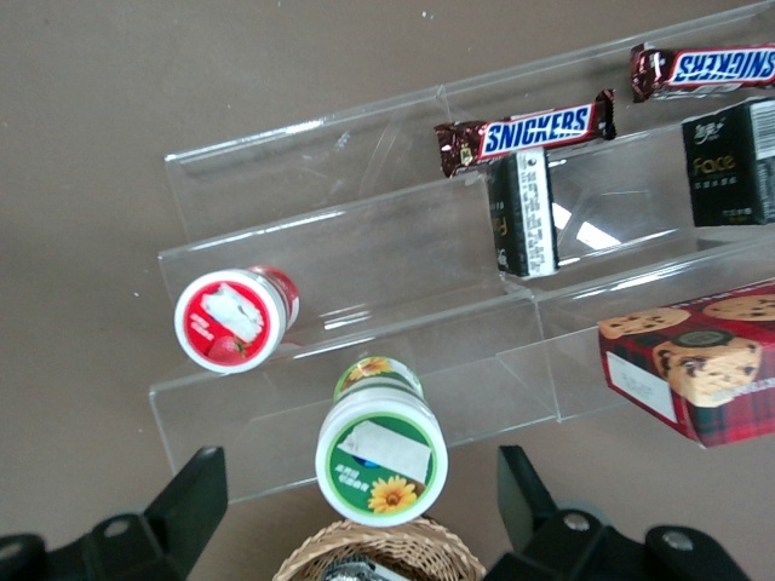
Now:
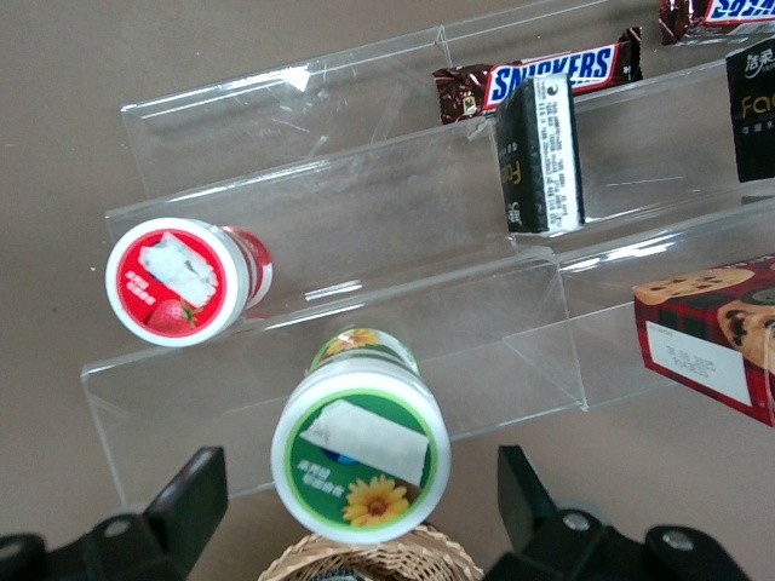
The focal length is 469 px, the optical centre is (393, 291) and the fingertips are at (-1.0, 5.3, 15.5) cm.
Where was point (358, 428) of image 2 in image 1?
[379, 440]
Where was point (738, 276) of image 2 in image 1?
[677, 317]
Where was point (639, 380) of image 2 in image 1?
[604, 397]
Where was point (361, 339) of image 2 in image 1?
[377, 367]
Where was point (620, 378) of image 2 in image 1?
[588, 396]
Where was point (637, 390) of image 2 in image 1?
[602, 405]
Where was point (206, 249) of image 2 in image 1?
[254, 297]
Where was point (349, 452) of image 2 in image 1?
[373, 458]
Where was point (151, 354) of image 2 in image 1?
[208, 376]
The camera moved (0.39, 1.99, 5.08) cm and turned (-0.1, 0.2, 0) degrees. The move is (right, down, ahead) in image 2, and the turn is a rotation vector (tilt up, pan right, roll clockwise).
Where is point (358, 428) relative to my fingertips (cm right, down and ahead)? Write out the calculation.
Same point in image 1: (379, 440)
Lens distortion: small
With the camera's turn undone = (379, 440) rotated by (0.1, -0.2, 0) degrees = (377, 439)
Shift in x = 377 - 358 = 19 px
Pixels from centre = 377 - 393 = -16 px
Depth = (focal length · move right - pixels from centre · move ahead) / shift = (469 · 0.39 - (-16) · 5.08) / 19 = (182.91 - (-81.28)) / 19 = 264.19 / 19 = 13.9 cm
Right of the camera = (x - centre x) · depth / focal length = (358 - 393) · 13.9 / 469 = -1.0 cm
Down from the camera = (y - centre y) · depth / focal length = (428 - 291) · 13.9 / 469 = 4.1 cm
Offset = (right, down, depth) - fingertips = (-1.0, 4.1, 13.9) - (-1.0, 5.3, 15.5) = (0.0, -1.2, -1.6) cm
Is that point where the fingertips would close? maybe
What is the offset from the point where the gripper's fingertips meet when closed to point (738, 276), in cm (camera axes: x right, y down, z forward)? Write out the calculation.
Same point in image 1: (677, 317)
Lens distortion: small
With the camera's turn undone = (677, 317) rotated by (0.1, -0.2, 0) degrees = (675, 316)
Shift in x = 675 - 738 = -63 px
Pixels from centre = 675 - 393 = 282 px
Depth = (focal length · move right - pixels from centre · move ahead) / shift = (469 · 0.39 - 282 · 5.08) / (-63) = (182.91 - 1432.56) / (-63) = -1249.65 / (-63) = 19.8 cm
Right of the camera ≈ 14.8 cm
Down from the camera ≈ -0.6 cm
Offset = (right, down, depth) - fingertips = (14.8, -0.6, 19.8) - (-1.0, 5.3, 15.5) = (15.8, -5.9, 4.3) cm
Is that point where the fingertips would close? no
